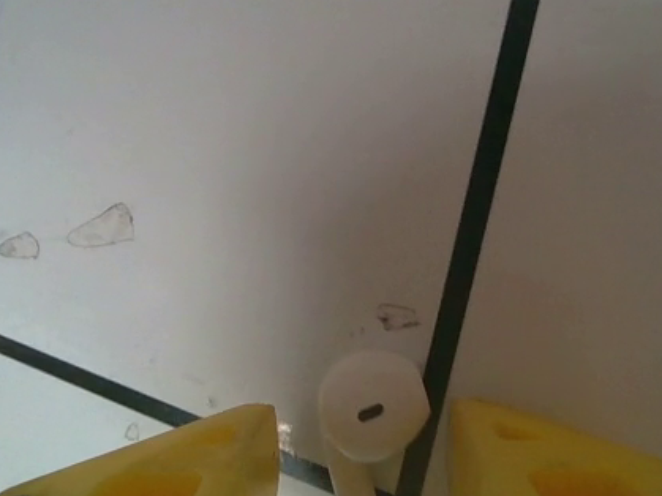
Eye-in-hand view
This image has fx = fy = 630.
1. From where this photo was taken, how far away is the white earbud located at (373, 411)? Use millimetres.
95
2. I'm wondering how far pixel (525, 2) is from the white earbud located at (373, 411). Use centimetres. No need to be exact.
6
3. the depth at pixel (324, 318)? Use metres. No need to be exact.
0.10
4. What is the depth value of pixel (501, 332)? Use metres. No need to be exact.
0.09
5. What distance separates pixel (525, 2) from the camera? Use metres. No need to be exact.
0.08
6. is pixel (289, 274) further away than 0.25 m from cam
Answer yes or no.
no
